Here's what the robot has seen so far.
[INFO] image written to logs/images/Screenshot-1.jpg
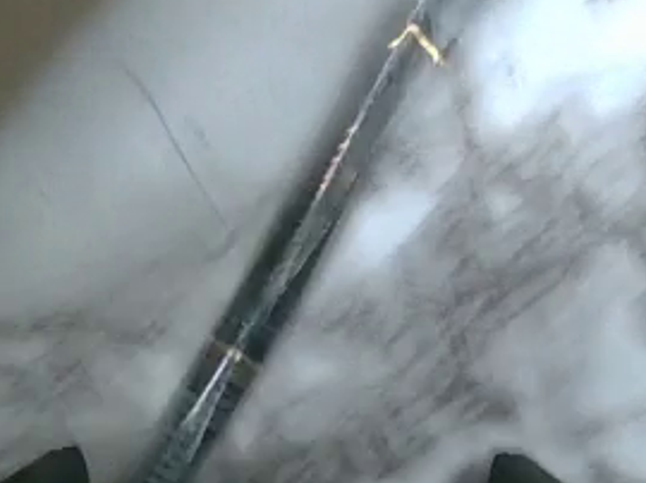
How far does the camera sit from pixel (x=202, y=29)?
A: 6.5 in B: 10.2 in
A: 6.5 in
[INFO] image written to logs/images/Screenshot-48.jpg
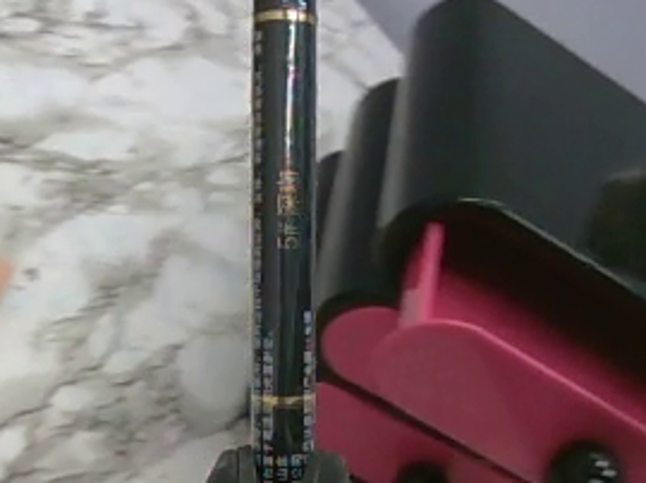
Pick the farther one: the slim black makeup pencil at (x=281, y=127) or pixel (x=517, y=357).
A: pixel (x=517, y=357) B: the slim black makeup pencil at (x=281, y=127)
A: pixel (x=517, y=357)
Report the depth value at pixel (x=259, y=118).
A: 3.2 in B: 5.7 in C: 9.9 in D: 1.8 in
B: 5.7 in
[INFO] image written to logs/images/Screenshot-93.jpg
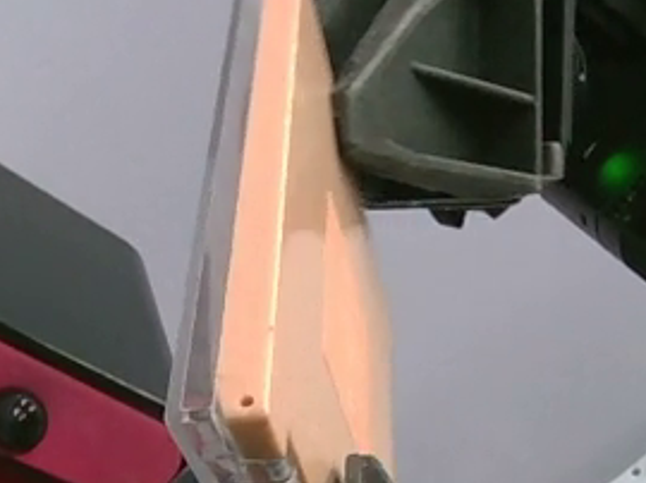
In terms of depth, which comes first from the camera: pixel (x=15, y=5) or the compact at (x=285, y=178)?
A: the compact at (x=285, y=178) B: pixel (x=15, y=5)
A: the compact at (x=285, y=178)
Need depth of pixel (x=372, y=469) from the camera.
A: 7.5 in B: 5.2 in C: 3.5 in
B: 5.2 in
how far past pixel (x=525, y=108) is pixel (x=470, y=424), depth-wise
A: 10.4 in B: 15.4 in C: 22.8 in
C: 22.8 in
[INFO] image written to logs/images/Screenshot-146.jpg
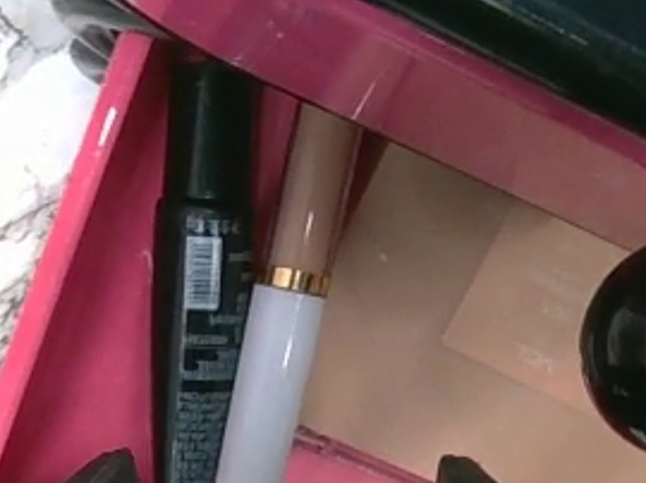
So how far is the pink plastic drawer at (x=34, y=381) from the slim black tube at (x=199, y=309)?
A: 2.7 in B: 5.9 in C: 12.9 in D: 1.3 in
D: 1.3 in
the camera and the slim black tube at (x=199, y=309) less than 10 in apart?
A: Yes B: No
A: Yes
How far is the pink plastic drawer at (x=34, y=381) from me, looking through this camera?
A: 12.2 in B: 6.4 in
B: 6.4 in
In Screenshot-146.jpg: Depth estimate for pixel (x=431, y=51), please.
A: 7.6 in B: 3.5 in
B: 3.5 in
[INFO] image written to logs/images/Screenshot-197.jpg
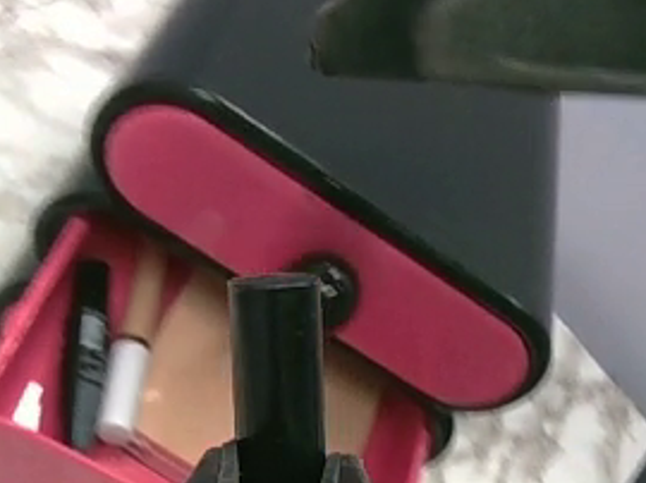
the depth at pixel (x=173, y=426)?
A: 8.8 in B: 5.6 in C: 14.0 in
C: 14.0 in
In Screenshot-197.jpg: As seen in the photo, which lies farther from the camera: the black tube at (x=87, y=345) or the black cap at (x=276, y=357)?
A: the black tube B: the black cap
A: the black tube
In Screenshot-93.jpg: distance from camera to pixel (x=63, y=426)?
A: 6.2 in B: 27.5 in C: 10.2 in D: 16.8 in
D: 16.8 in
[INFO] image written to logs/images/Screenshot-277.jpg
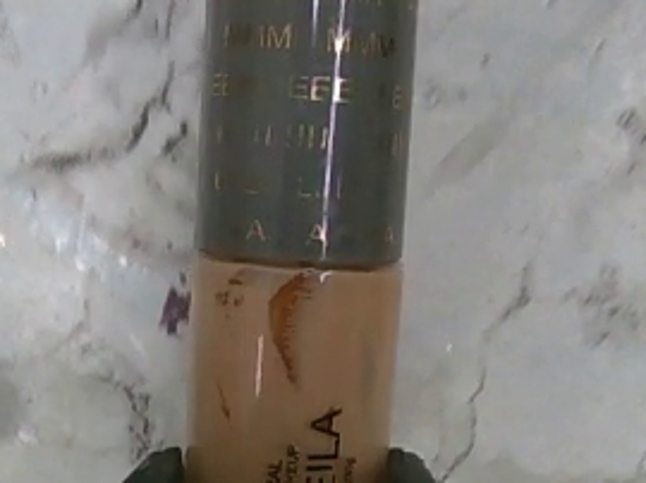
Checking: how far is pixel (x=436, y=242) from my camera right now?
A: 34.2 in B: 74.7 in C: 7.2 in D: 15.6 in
C: 7.2 in
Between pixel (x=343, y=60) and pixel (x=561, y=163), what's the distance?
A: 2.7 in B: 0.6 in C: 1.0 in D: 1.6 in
A: 2.7 in
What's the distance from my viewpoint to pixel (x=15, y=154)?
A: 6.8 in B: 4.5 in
A: 6.8 in
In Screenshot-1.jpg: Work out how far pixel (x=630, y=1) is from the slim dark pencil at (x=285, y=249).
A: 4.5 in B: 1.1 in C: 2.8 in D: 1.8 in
C: 2.8 in
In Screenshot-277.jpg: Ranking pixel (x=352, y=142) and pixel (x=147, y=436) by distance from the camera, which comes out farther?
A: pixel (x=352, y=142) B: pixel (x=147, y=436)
B: pixel (x=147, y=436)
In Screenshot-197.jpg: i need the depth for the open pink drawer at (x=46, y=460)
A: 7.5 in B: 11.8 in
B: 11.8 in
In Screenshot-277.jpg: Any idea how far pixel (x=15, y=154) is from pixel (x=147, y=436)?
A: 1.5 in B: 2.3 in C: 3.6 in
B: 2.3 in
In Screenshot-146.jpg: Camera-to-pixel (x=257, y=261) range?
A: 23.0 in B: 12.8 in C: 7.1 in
C: 7.1 in
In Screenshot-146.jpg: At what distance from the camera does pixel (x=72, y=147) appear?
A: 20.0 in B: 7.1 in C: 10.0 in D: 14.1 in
C: 10.0 in
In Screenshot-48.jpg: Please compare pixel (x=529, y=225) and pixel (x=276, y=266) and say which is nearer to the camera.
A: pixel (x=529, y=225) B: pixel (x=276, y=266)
B: pixel (x=276, y=266)
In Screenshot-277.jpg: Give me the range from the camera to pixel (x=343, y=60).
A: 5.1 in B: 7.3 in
A: 5.1 in
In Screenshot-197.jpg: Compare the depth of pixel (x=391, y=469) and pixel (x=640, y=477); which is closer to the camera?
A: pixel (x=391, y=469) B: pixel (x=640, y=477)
A: pixel (x=391, y=469)
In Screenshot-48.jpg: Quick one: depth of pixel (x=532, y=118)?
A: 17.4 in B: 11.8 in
A: 17.4 in
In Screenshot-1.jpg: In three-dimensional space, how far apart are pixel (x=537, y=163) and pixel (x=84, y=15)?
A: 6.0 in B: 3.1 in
B: 3.1 in
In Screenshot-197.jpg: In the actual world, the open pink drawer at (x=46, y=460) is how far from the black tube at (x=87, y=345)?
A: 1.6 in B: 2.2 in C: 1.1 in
B: 2.2 in
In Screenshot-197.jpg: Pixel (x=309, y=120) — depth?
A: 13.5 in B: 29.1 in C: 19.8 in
A: 13.5 in
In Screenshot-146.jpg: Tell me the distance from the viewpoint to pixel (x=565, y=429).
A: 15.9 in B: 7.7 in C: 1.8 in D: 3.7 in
B: 7.7 in
